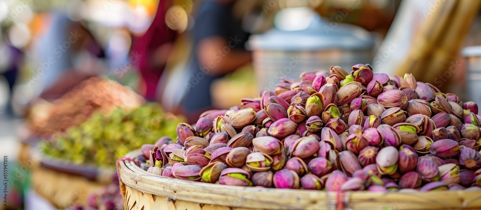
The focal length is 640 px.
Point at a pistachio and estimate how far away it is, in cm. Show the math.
Location: (235, 177)
Edge pixels: (220, 175), (251, 181)
Size in the image = √((251 − 220)² + (181 − 175)²) = 32 px
True size ≈ 2.2 cm
Depth = focal length × true size / size in the image = 640 × 2.2 / 32 = 44.0 cm
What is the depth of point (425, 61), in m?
0.662
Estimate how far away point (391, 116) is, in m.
0.464
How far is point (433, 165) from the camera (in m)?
0.441
